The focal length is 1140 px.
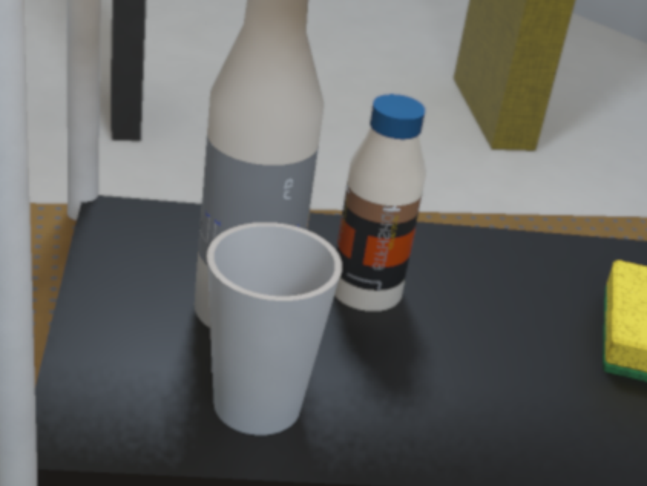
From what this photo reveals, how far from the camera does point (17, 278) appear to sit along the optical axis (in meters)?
0.476

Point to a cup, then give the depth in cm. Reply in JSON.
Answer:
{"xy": [262, 327], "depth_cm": 53.7}

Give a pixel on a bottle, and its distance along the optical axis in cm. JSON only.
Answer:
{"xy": [382, 204], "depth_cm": 64.4}

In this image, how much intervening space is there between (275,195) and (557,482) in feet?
0.688

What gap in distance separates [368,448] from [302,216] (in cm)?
13.0

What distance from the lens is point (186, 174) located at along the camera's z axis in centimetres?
203.0

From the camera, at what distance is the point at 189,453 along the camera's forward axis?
569 mm

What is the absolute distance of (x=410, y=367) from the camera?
0.646m

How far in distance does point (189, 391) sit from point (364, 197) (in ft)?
0.483

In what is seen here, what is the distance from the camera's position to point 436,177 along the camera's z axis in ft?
7.003

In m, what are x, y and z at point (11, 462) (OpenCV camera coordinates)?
(-0.145, 0.102, 0.532)

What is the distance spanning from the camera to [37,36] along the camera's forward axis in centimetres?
241.6

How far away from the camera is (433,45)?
264.6cm

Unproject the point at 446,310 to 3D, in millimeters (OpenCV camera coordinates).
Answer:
(76, 42, 696)

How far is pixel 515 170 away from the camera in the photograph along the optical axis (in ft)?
7.198
